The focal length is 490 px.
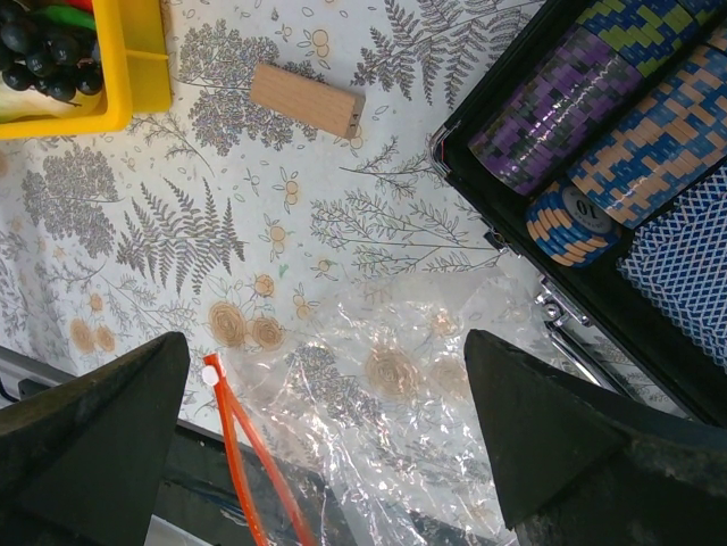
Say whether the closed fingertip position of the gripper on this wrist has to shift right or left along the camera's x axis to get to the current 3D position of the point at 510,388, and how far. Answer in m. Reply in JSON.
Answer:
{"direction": "right", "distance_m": 0.046}

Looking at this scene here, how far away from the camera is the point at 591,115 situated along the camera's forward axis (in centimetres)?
21.6

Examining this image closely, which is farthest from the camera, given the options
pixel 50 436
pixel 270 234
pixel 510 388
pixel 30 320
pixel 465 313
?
pixel 30 320

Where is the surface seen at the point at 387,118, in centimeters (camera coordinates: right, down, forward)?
(1.4, -9.2, 29.8)

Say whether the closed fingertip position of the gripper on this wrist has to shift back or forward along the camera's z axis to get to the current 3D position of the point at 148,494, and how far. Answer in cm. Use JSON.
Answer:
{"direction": "back", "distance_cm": 3.5}

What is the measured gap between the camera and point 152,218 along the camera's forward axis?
40.9 cm

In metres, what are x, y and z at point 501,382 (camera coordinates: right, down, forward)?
(0.034, 0.027, 0.123)

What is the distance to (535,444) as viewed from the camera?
0.103 meters

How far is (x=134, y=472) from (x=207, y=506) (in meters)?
0.425

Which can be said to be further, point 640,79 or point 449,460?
point 449,460

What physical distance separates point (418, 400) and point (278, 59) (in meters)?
0.246

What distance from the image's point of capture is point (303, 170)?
13.06 inches

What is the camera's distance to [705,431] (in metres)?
0.078

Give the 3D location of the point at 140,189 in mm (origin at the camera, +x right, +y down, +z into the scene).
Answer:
(-191, -71, 406)

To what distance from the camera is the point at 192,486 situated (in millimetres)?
479

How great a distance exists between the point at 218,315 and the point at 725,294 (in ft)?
1.091

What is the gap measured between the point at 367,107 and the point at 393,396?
19.4 cm

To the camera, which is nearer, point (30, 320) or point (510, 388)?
point (510, 388)

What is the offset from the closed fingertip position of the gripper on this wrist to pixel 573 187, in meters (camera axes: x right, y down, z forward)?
(0.107, -0.059, 0.082)

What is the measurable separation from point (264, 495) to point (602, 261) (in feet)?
0.984

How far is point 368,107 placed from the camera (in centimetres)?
30.1

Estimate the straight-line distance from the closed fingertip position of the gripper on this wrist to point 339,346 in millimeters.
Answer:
210

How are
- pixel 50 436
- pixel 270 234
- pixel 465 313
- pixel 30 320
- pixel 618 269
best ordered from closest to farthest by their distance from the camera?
pixel 50 436
pixel 618 269
pixel 465 313
pixel 270 234
pixel 30 320

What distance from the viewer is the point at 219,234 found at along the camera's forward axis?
0.380 m

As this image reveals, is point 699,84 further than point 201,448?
No

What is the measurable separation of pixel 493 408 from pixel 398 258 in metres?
0.196

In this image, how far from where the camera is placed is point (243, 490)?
0.341 meters
